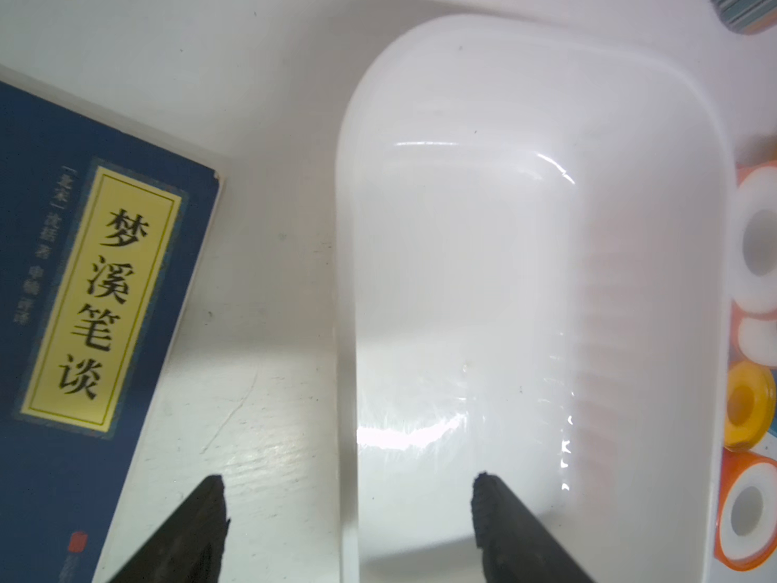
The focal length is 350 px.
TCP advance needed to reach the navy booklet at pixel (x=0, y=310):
0.05 meters
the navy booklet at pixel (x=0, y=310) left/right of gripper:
left
